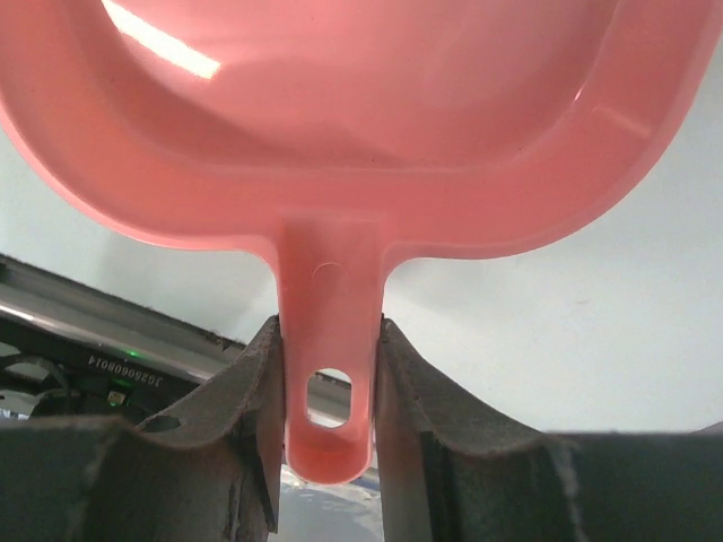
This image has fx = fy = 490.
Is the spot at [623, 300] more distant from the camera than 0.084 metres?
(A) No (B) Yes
(B)

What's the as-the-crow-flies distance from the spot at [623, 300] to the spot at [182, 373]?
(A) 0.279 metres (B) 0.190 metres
(B)

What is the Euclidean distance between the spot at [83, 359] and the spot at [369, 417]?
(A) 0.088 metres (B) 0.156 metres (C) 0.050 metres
(B)

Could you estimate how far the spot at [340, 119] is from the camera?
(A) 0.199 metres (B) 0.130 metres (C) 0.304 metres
(B)

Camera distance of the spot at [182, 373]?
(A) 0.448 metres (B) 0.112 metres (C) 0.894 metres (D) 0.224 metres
(D)

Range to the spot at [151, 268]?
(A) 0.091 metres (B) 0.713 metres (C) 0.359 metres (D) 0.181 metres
(D)

